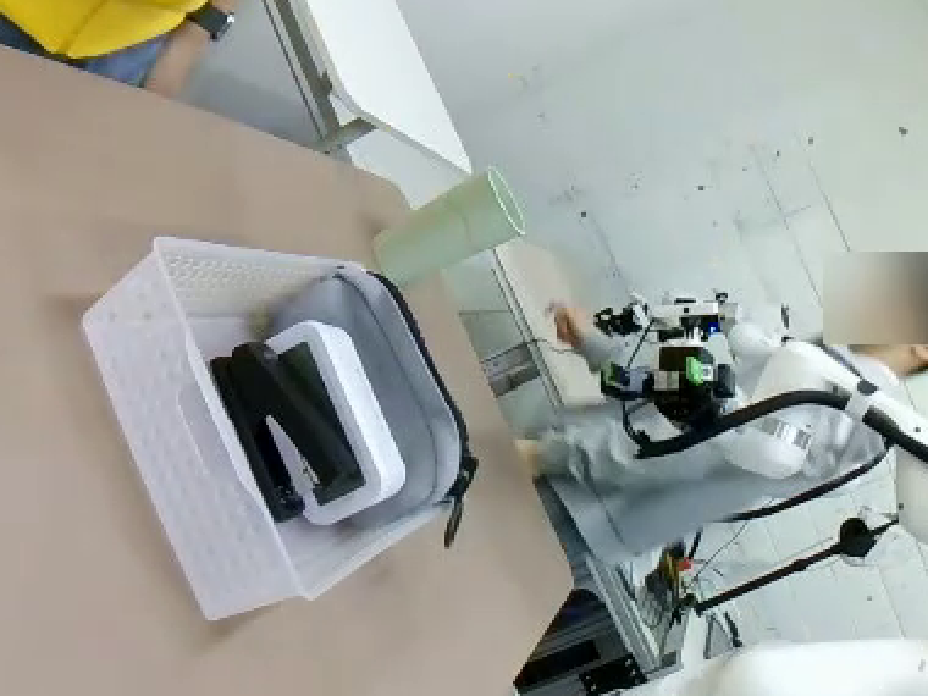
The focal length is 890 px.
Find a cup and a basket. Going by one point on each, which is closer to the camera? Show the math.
Cup: at (455, 223), depth ≈ 93.5 cm
Basket: at (189, 521), depth ≈ 46.6 cm
Comparison: 46.6 < 93.5
Closer to the camera: basket
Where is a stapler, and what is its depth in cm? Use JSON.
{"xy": [291, 433], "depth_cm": 56.7}
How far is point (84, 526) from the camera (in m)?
0.411
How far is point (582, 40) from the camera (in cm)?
327.0
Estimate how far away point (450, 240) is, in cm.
94.6
